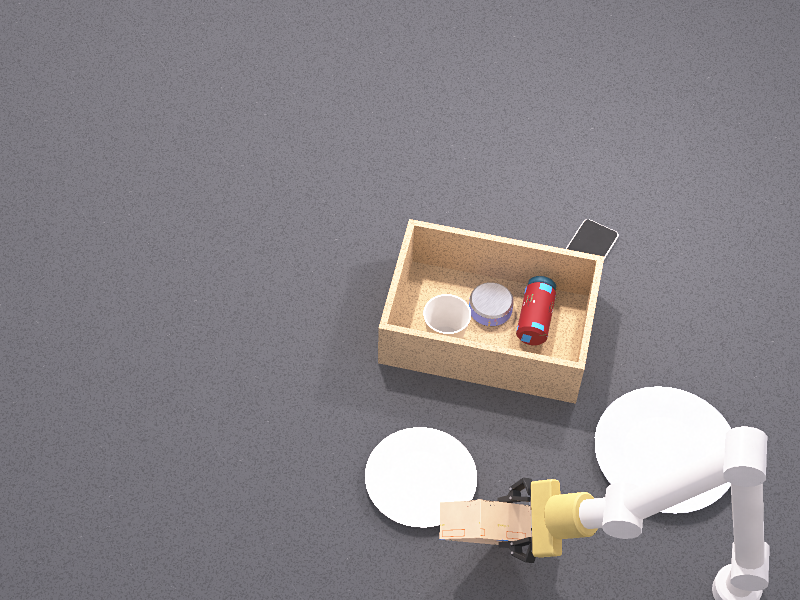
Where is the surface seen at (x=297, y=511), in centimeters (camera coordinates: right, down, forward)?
(-18.1, 37.4, 254.6)

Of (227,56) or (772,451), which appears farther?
(227,56)

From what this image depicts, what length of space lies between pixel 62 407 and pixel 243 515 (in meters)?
0.408

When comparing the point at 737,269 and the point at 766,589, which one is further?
the point at 737,269

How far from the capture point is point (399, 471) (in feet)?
8.505

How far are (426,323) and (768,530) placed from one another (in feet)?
2.350

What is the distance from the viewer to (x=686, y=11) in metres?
3.291

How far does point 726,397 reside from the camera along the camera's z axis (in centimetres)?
270.4

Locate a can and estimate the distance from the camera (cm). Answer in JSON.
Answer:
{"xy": [491, 304], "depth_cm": 276.5}

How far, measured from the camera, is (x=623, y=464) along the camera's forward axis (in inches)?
102.74

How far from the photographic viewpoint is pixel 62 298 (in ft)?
9.166

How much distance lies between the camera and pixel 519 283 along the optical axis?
9.312ft

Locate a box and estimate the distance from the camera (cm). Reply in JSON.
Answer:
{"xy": [484, 521], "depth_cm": 234.7}

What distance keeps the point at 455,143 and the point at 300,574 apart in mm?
1026

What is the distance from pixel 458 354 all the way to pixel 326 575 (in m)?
0.471

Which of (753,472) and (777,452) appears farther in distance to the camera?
(777,452)

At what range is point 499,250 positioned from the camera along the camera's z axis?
2.771 metres

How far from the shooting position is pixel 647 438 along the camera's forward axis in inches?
104.11

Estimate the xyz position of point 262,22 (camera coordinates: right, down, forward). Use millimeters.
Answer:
(-309, -624, 3237)
